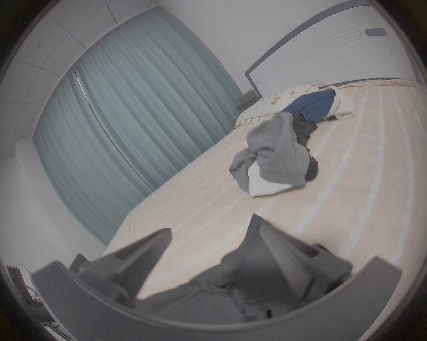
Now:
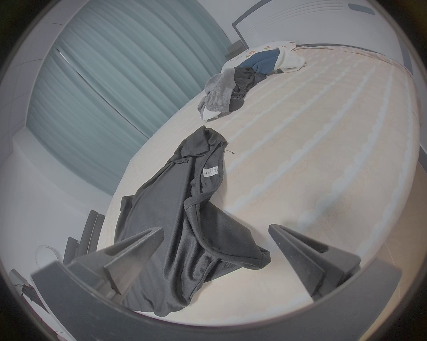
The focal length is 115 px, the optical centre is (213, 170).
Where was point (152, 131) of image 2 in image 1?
[158, 183]
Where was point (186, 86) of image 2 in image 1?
[198, 138]
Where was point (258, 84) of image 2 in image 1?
[314, 137]
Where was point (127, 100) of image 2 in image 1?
[134, 146]
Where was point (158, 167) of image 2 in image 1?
[166, 268]
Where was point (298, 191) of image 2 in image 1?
out of view
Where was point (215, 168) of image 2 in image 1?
out of view
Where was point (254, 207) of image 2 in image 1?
out of view
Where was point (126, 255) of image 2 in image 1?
on the gripper
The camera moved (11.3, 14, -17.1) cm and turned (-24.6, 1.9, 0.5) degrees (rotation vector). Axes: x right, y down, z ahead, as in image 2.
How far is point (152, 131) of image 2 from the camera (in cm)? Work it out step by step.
Match in image 1: (158, 183)
Lens distortion: too large to triangulate
Depth by eye ≈ 146.0 cm
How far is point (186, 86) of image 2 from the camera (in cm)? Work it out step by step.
Match in image 1: (198, 138)
Lens distortion: too large to triangulate
Depth by eye ≈ 123.8 cm
